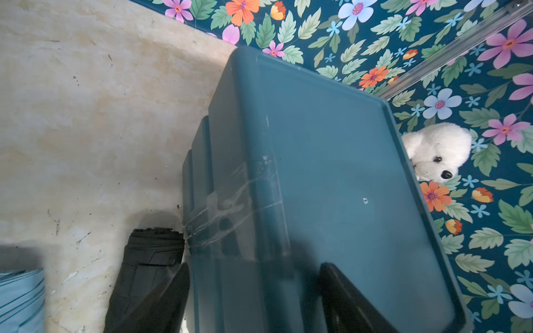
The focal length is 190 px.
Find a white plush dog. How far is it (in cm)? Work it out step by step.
Position in the image: (437, 147)
Opposite edges: (432, 125), (449, 178)
Size in pixels = √((449 − 432)² + (178 − 125)²) = 56 px
True size ≈ 11.7 cm
Distance = focal length × true size ÷ size in pixels = 190 × 11.7 ÷ 56 = 39.7 cm
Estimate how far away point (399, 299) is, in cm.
12.1
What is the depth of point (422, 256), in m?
0.151
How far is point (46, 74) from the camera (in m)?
0.254
